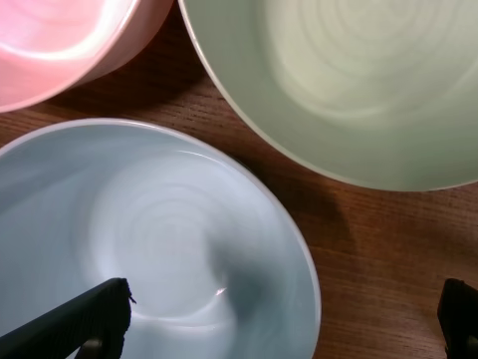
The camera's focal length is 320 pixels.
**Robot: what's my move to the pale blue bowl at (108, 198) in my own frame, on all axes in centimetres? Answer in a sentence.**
That's 7.7 cm left, 0.3 cm up and 5.2 cm forward.

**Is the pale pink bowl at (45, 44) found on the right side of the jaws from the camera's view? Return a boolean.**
false

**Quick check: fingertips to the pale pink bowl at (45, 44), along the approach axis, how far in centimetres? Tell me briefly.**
Close to 6.6 cm.

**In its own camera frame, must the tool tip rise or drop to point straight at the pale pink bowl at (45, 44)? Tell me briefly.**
Up, in the image.

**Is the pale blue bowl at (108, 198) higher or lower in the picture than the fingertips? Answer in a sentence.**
In the picture, the pale blue bowl at (108, 198) appears higher than the fingertips.

